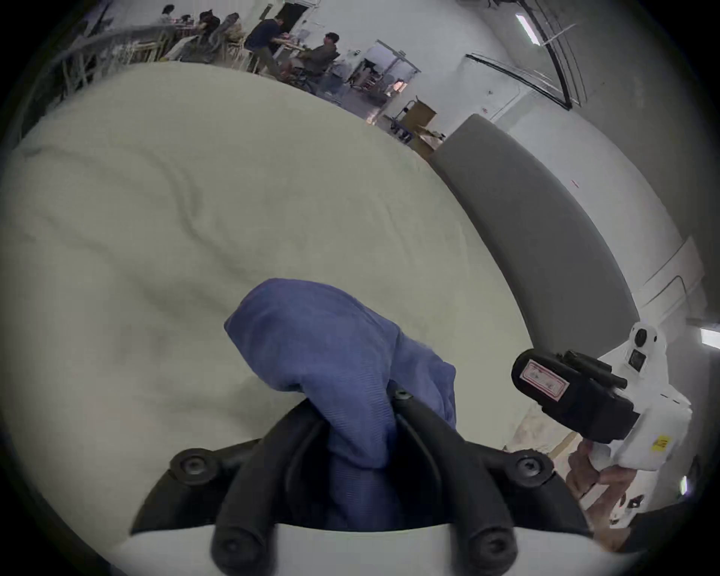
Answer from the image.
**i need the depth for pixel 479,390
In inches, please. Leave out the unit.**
12.9

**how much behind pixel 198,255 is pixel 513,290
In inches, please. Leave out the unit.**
24.1

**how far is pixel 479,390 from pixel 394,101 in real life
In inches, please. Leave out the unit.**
304.2

